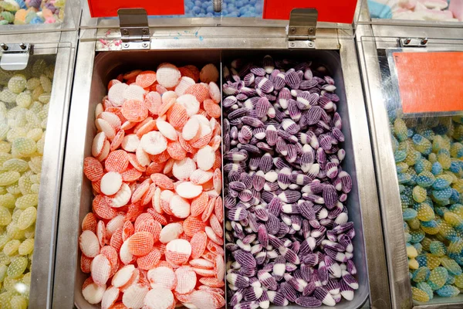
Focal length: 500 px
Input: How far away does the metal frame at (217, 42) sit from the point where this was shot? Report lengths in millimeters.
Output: 645
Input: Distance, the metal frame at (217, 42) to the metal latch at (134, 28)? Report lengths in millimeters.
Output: 106
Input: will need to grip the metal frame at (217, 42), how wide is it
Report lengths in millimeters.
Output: 363
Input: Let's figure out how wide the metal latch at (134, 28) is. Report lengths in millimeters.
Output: 35
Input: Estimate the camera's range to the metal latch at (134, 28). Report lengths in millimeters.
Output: 636
